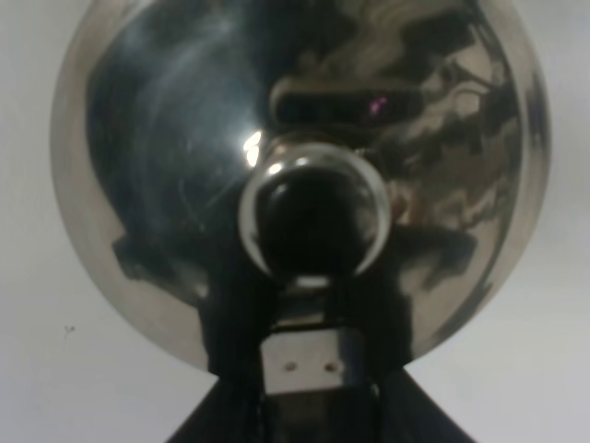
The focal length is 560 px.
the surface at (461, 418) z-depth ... 308 mm
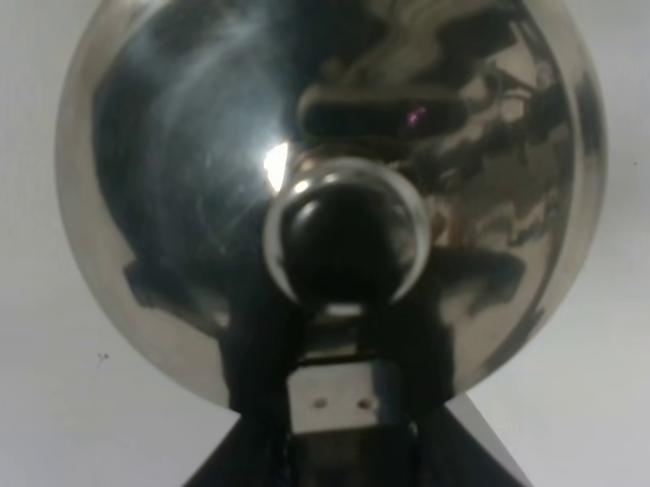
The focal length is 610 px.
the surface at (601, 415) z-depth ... 264 mm
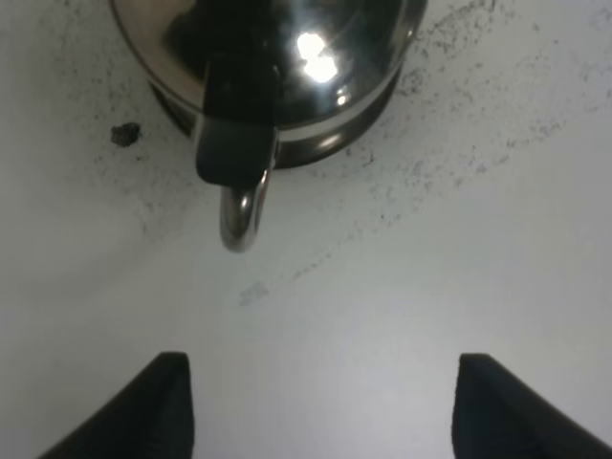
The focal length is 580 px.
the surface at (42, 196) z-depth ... 210 mm
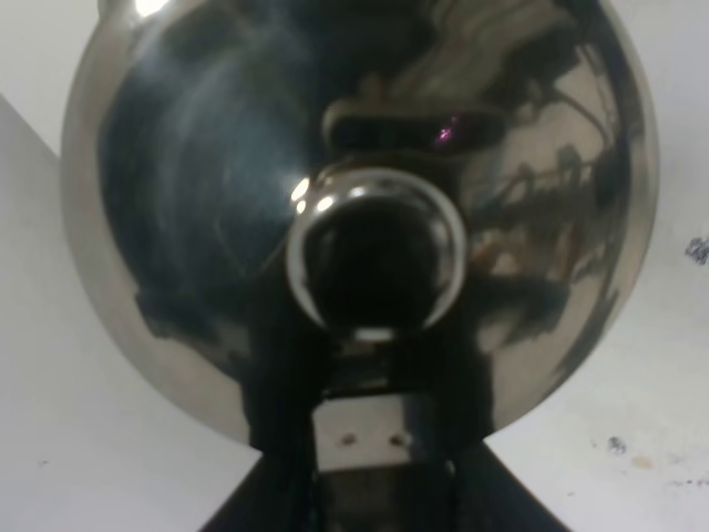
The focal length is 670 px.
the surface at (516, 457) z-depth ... 326 mm
